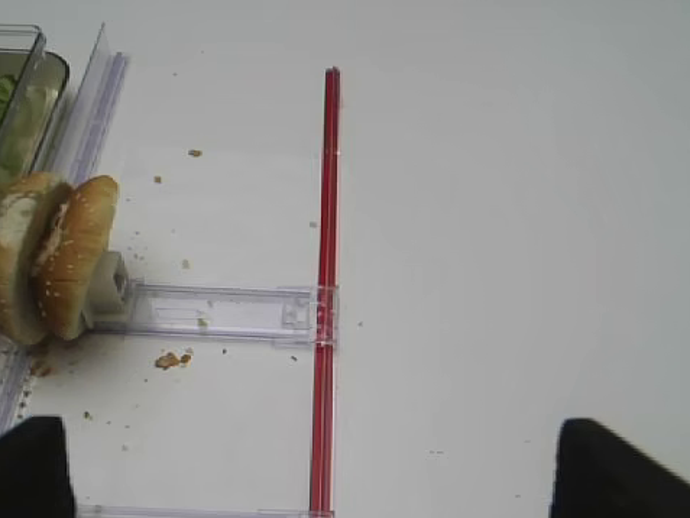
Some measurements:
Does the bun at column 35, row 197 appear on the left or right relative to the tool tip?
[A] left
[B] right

A

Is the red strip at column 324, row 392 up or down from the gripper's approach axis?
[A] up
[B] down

B

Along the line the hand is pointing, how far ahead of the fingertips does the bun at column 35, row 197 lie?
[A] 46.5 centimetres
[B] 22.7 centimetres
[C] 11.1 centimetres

B

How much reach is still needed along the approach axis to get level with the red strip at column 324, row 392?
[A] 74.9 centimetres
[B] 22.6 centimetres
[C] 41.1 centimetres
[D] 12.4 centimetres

B

